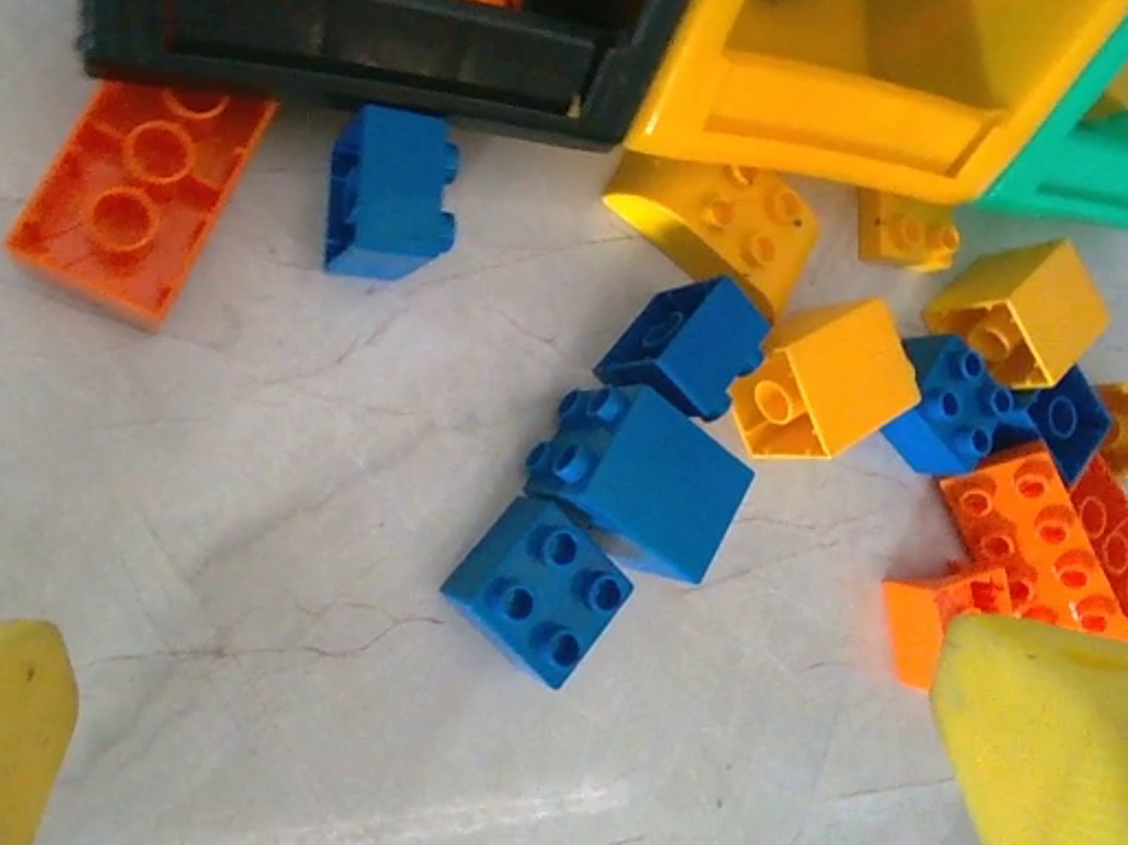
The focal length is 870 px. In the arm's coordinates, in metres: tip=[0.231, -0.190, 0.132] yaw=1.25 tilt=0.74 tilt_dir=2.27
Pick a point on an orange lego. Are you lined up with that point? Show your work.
Orange lego: at (128, 203)
Going straight down, the gripper lands at: (282, 568)
Offset right in the image ≈ -0.038 m
Offset up in the image ≈ 0.075 m
Image right, in the arm's axes = (cos(yaw), sin(yaw)) = (cos(1.25), sin(1.25)) = (0.315, 0.949)
Image up, in the arm's axes = (-sin(yaw), cos(yaw)) = (-0.949, 0.315)
Move = offset right * image right + offset up * image up = -0.038 * (0.315, 0.949) + 0.075 * (-0.949, 0.315) = (-0.083, -0.012) m
New position = tip + move = (0.231, -0.190) + (-0.083, -0.012) = (0.148, -0.202) m
Distance to move = sqrt((-0.083)^2 + (-0.012)^2) = 0.084 m
Lined up (within 0.02 m)? 0.084 >= 0.02, so no
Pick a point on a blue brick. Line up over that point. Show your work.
Blue brick: at (538, 587)
Going straight down, the gripper lands at: (282, 568)
Offset right in the image ≈ 0.054 m
Offset up in the image ≈ -0.005 m
Image right, in the arm's axes = (cos(yaw), sin(yaw)) = (cos(1.25), sin(1.25)) = (0.315, 0.949)
Image up, in the arm's axes = (-sin(yaw), cos(yaw)) = (-0.949, 0.315)
Move = offset right * image right + offset up * image up = 0.054 * (0.315, 0.949) + (-0.005) * (-0.949, 0.315) = (0.022, 0.050) m
New position = tip + move = (0.231, -0.190) + (0.022, 0.050) = (0.253, -0.140) m
Distance to move = sqrt(0.022^2 + 0.050^2) = 0.055 m
Lined up before the move (within 0.02 m)? 0.055 >= 0.02, so no
